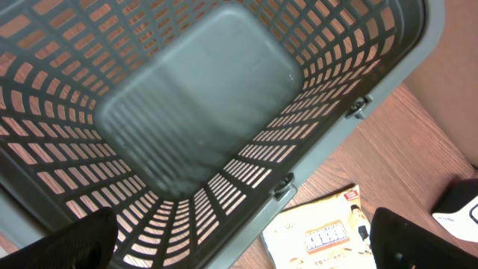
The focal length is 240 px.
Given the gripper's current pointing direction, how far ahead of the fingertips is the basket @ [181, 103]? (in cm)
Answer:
35.9
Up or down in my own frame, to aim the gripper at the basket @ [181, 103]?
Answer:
down
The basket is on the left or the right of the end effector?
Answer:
left
